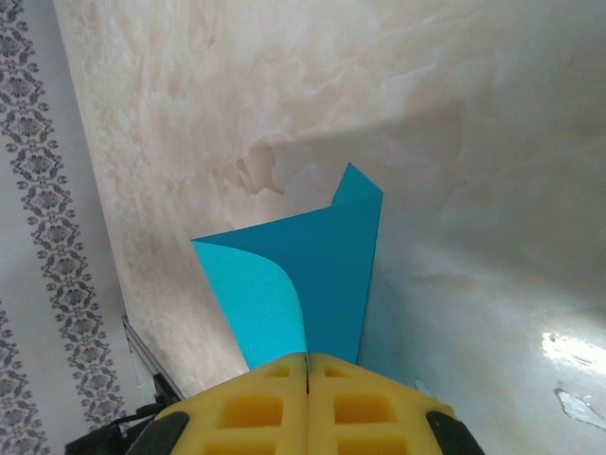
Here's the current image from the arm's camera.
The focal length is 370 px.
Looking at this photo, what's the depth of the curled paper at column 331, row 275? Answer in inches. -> about 4.8in
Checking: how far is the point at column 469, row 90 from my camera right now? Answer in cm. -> about 10.1cm
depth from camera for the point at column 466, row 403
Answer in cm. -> about 12.6cm
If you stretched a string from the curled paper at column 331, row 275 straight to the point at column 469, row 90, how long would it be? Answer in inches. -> about 2.6in
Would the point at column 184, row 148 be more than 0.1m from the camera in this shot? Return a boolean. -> true
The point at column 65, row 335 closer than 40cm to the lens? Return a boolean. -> false
